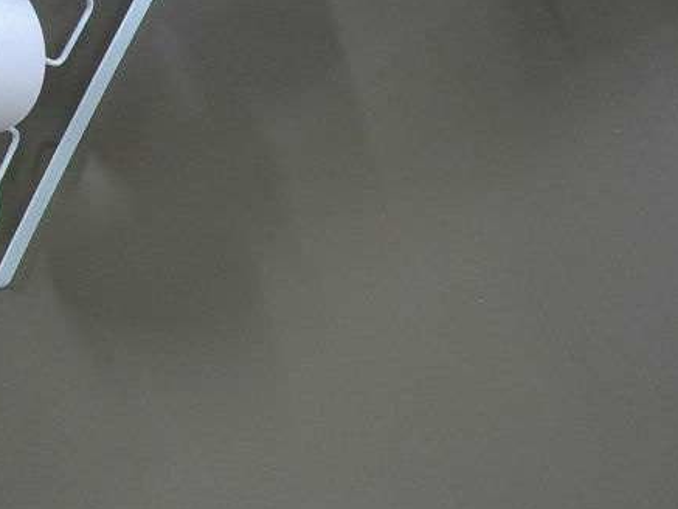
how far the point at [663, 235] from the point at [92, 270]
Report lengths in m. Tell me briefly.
roughly 0.316 metres
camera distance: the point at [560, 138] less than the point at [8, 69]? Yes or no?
no
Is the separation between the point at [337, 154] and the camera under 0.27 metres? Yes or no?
no
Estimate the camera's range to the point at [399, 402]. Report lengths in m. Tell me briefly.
Roughly 0.387 metres from the viewpoint.
